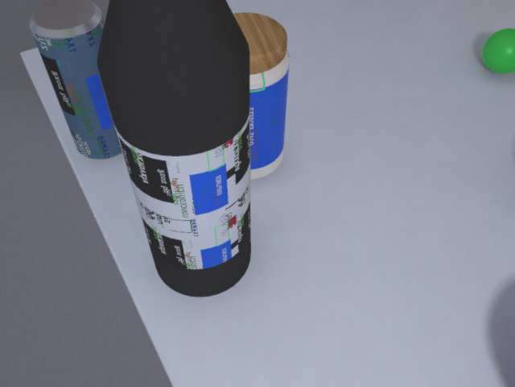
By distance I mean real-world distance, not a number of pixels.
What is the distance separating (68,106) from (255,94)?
160 mm

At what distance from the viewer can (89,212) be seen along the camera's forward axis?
1442mm

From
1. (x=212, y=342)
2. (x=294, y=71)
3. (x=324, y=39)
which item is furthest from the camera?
(x=324, y=39)

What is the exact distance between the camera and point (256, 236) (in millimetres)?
401

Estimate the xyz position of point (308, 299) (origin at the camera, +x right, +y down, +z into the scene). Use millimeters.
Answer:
(38, 79, 365)

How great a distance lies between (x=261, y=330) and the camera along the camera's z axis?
1.147 ft

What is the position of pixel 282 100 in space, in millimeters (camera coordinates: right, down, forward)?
(20, -73, 386)

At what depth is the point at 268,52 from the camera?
0.34 m

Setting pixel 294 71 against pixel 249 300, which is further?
pixel 294 71

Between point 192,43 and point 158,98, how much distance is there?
0.095 feet

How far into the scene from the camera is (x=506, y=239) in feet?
1.32

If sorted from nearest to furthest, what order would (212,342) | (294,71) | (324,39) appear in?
1. (212,342)
2. (294,71)
3. (324,39)

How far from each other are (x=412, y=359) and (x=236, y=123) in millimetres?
207

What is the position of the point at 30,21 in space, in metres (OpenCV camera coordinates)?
(-0.167, -0.127, 0.363)

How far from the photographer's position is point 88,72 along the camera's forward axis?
38.0cm

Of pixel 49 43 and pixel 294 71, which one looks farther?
pixel 294 71

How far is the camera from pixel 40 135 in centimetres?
164.9

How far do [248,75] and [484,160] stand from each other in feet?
0.99

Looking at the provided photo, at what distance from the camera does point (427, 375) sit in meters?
0.33

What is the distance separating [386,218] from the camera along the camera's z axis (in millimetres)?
414

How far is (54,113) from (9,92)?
1.50 meters

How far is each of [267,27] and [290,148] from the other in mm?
132
